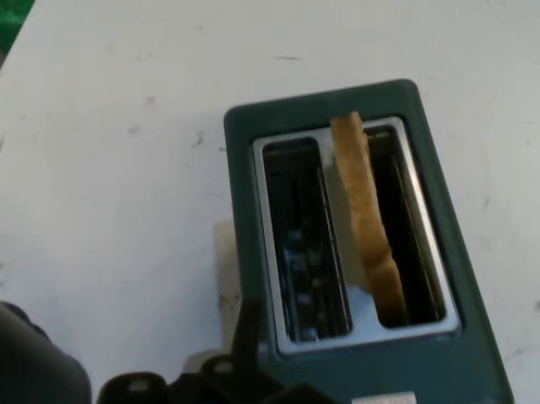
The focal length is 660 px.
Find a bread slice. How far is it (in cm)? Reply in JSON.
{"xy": [350, 140], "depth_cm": 33.7}
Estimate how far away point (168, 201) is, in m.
0.59
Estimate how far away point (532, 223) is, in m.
0.54
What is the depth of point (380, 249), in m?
0.32
